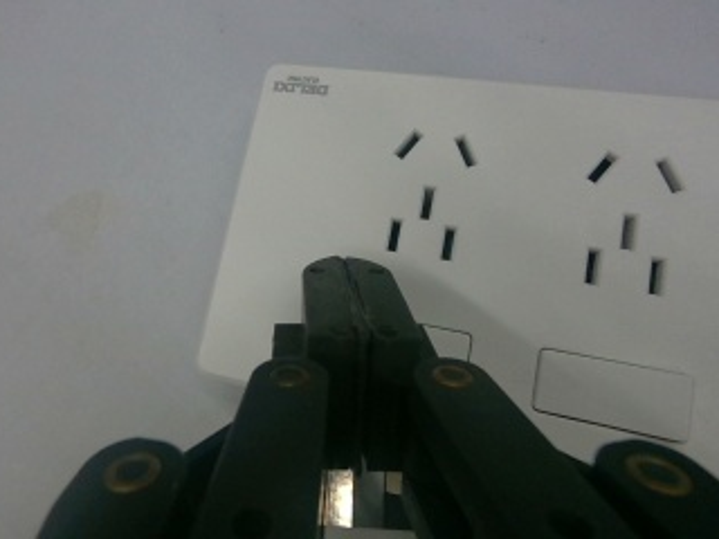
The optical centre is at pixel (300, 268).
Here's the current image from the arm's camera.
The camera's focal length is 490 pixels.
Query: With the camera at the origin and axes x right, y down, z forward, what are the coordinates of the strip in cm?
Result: (5.8, -1.9, 11.4)
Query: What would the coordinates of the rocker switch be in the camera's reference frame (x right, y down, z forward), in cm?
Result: (6.7, 2.7, 10.4)
